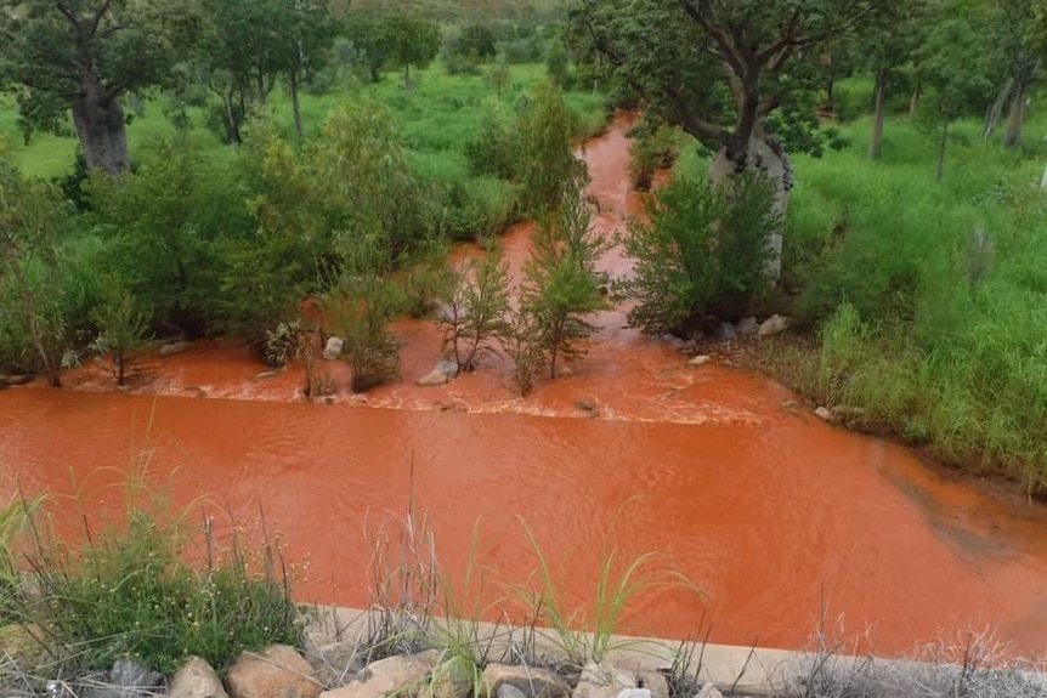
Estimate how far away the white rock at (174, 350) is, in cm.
796.9
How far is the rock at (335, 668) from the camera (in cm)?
281.1
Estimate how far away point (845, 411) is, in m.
6.180
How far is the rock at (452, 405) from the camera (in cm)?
675.8
